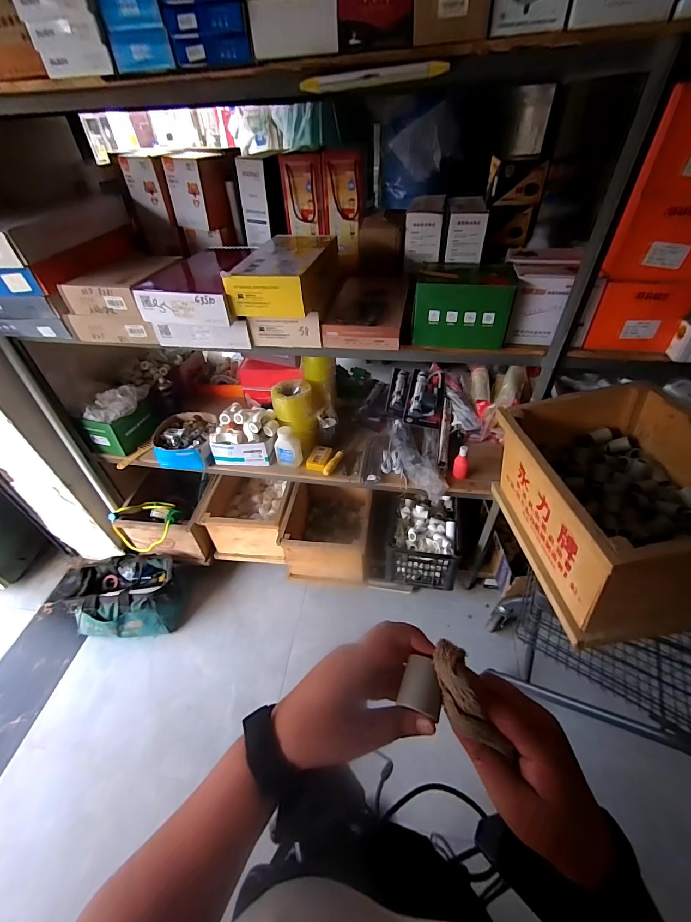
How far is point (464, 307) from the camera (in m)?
0.785
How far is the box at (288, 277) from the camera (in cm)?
90.5
